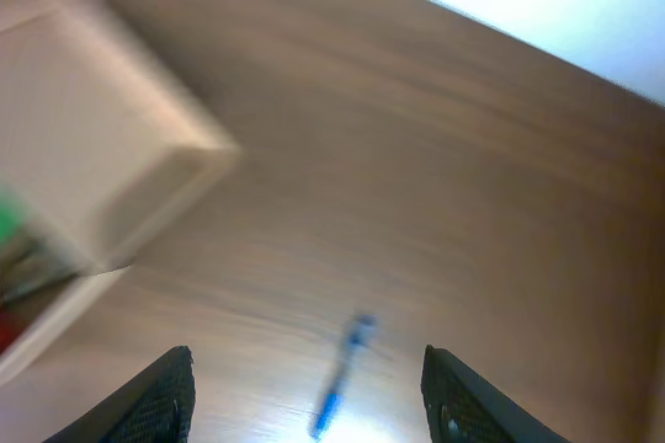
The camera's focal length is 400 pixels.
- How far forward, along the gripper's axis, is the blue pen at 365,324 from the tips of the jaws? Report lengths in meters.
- 0.282 m
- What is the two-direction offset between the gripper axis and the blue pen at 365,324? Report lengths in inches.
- right by 2.3 in; down by 8.5 in
